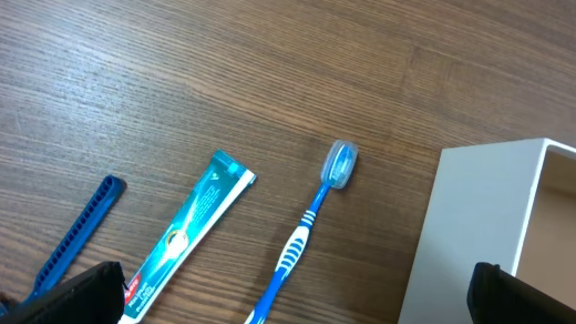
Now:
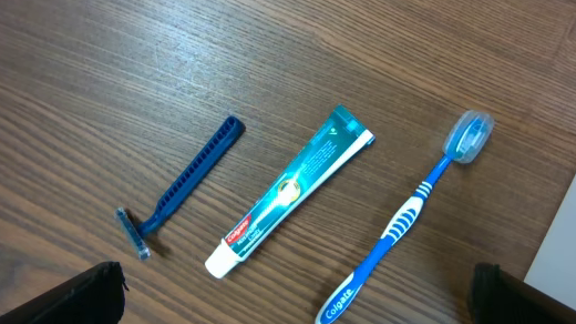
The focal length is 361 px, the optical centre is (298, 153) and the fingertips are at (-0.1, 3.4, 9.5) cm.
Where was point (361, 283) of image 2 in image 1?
[263, 318]
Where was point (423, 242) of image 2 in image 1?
[316, 266]
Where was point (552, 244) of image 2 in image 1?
[424, 247]
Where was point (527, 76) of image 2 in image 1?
[383, 102]
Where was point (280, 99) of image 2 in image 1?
[159, 151]
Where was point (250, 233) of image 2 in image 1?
[142, 292]
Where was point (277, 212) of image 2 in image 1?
[168, 265]
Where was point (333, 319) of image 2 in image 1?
out of view
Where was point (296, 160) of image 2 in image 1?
[182, 209]
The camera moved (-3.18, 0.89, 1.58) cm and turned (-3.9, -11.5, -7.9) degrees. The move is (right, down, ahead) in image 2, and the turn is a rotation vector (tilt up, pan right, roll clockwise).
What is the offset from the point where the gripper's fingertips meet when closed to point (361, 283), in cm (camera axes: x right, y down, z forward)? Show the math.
In image 1: (263, 318)
Lens distortion: small
Corrected for the turn = (263, 318) rotated by (3.9, 11.5, 7.9) degrees = (315, 287)
Shift in x = 315 - 361 = -46 px
Pixels from centre = 315 - 298 = 17 px
Depth = (focal length * move right - pixels from centre * move ahead) / shift = (361 * (-3.18) - 17 * 1.58) / (-46) = (-1147.98 - 26.86) / (-46) = -1174.84 / (-46) = 25.5 cm
Right of the camera = (x - centre x) * depth / focal length = (361 - 298) * 25.5 / 361 = 4.5 cm
Down from the camera = (y - centre y) * depth / focal length = (283 - 153) * 25.5 / 361 = 9.2 cm
From the fingertips = (right, down, depth) - fingertips = (4.5, 9.2, 25.5) - (-0.1, 3.4, 9.5) = (4.6, 5.8, 16.0) cm
Is that point where the fingertips would close? no
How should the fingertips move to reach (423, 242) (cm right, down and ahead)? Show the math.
In image 1: (316, 266)
Lens distortion: small
Corrected for the turn = (316, 266) rotated by (3.9, 11.5, 7.9) degrees = (375, 249)
Shift in x = 375 - 423 = -48 px
Pixels from centre = 375 - 298 = 77 px
Depth = (focal length * move right - pixels from centre * move ahead) / shift = (361 * (-3.18) - 77 * 1.58) / (-48) = (-1147.98 - 121.66) / (-48) = -1269.64 / (-48) = 26.5 cm
Right of the camera = (x - centre x) * depth / focal length = (423 - 298) * 26.5 / 361 = 9.2 cm
Down from the camera = (y - centre y) * depth / focal length = (242 - 153) * 26.5 / 361 = 6.5 cm
From the fingertips = (right, down, depth) - fingertips = (9.2, 6.5, 26.5) - (-0.1, 3.4, 9.5) = (9.3, 3.1, 17.0) cm
Is that point where the fingertips would close? no
